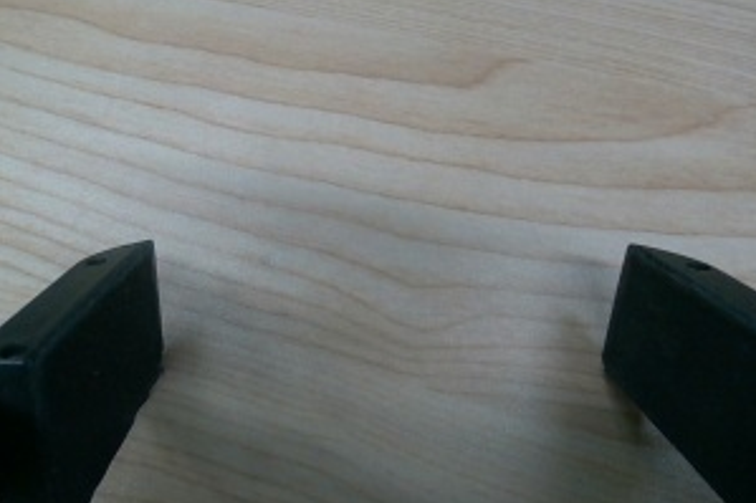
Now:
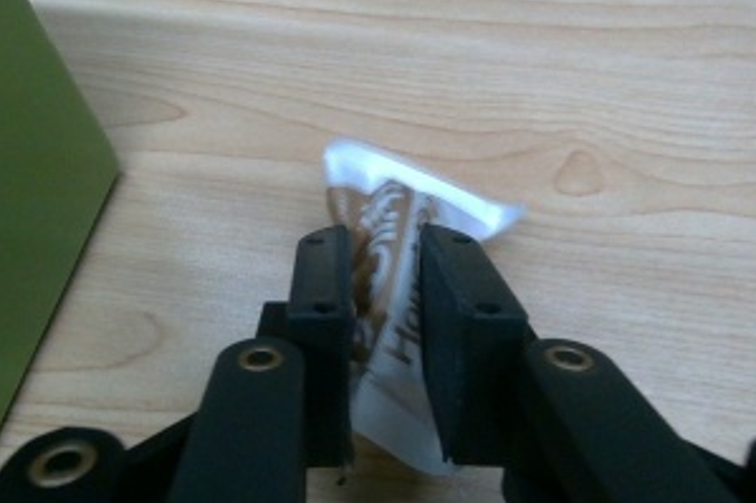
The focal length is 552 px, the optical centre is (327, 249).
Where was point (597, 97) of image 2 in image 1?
out of view
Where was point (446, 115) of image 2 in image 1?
out of view
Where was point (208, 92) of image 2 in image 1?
out of view
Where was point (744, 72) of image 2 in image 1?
out of view
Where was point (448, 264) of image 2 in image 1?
on the gripper
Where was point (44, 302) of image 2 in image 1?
out of view
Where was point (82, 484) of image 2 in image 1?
on the gripper
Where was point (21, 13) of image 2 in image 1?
out of view
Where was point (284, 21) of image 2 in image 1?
out of view
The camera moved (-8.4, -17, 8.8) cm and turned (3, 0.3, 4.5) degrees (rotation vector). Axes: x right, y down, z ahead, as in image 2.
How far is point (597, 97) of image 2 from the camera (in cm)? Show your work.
Same point in image 1: out of view, so can't triangulate
Depth ≈ 14.8 cm
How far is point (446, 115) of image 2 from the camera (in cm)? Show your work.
Same point in image 1: out of view, so can't triangulate
Depth ≈ 14.7 cm
